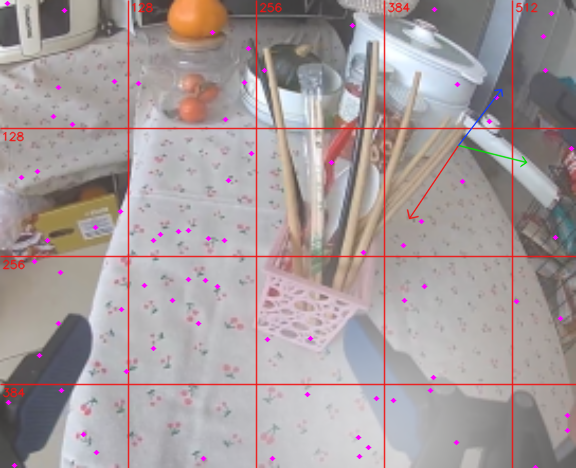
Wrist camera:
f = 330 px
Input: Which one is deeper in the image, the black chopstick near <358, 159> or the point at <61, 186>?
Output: the point at <61, 186>
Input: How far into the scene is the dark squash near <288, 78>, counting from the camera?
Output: 442 millimetres
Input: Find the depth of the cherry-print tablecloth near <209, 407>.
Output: 237 millimetres
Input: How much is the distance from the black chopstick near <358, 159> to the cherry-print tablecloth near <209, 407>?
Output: 221 millimetres
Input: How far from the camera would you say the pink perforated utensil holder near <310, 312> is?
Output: 245 millimetres
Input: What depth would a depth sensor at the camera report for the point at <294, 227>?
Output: 243 millimetres
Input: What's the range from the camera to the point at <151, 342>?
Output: 259 millimetres
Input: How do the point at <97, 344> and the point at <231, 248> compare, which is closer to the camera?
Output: the point at <97, 344>
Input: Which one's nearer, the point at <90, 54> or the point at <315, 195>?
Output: the point at <315, 195>
